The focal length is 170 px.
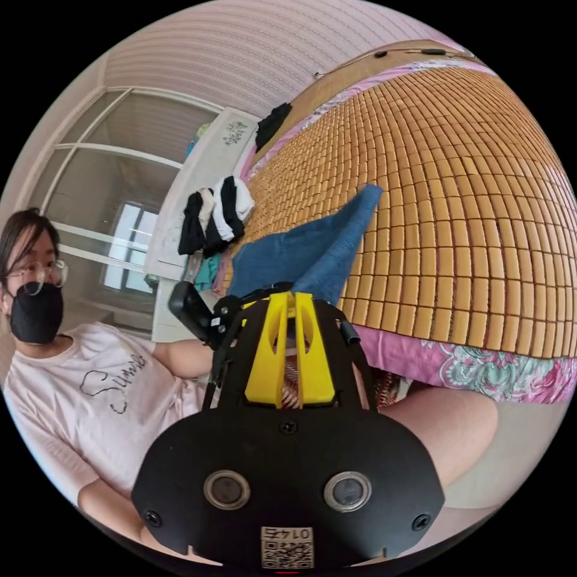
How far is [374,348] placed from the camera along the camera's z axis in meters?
0.231

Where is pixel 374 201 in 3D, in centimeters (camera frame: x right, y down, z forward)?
(15.8, -16.5, 25.2)

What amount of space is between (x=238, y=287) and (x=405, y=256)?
0.506 metres

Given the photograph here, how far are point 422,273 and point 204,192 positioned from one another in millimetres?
900

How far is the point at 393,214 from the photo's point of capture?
237 mm

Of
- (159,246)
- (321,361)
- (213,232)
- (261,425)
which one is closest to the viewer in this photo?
(261,425)

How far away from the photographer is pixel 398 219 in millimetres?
228

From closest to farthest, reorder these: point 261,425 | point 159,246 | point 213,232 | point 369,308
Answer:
point 261,425 < point 369,308 < point 213,232 < point 159,246

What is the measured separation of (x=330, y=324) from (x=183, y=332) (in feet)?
5.521

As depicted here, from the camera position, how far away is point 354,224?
0.851 ft

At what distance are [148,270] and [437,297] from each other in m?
1.499

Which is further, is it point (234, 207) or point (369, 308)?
point (234, 207)

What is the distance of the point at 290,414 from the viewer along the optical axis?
0.047m

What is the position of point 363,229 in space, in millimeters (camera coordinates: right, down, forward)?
(133, -109, 261)

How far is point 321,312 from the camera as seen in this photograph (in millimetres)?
99

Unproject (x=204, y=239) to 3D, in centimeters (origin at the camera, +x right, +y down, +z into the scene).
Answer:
(-40.4, -26.4, 74.9)

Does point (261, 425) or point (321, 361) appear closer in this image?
point (261, 425)

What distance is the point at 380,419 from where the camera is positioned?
0.042 meters

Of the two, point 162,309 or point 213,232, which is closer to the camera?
point 213,232

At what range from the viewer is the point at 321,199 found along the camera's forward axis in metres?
0.403

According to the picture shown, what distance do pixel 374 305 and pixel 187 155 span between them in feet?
5.754

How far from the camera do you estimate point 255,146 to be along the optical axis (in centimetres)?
117.3

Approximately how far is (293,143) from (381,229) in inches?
29.12
